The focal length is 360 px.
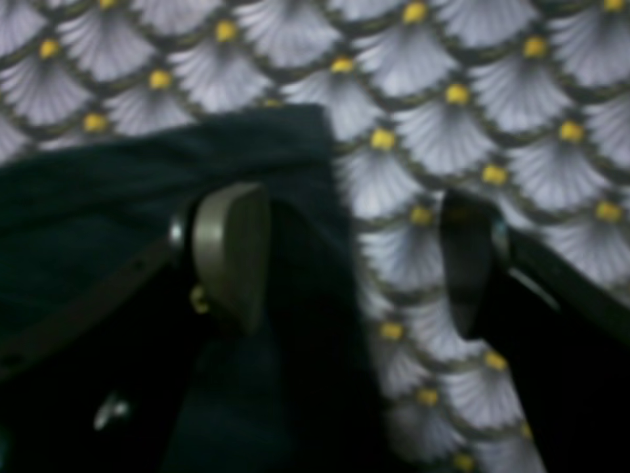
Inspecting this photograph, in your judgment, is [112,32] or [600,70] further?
[112,32]

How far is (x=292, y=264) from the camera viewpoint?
0.113 m

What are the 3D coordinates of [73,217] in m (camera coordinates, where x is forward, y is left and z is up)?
(0.117, 0.072, 0.006)

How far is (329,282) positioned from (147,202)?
0.060 meters

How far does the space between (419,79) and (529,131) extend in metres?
0.039

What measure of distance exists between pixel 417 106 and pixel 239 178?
6.1 cm

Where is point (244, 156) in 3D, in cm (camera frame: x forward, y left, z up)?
(12.0, 2.2, 2.6)

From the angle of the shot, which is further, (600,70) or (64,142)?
(64,142)

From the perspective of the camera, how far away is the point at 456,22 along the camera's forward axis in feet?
0.351

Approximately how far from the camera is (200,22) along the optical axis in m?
0.120

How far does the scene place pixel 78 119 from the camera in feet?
0.427

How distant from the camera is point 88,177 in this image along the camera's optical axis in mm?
118

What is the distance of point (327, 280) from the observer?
0.117 m

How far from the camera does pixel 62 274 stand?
0.119 m

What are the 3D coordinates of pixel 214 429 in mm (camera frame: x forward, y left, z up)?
(114, 30, -59)

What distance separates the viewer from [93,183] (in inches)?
4.56

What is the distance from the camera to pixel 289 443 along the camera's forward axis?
4.45 inches

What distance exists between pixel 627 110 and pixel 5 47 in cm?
20.5

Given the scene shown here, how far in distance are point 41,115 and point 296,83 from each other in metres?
0.089

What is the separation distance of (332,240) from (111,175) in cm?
7.0
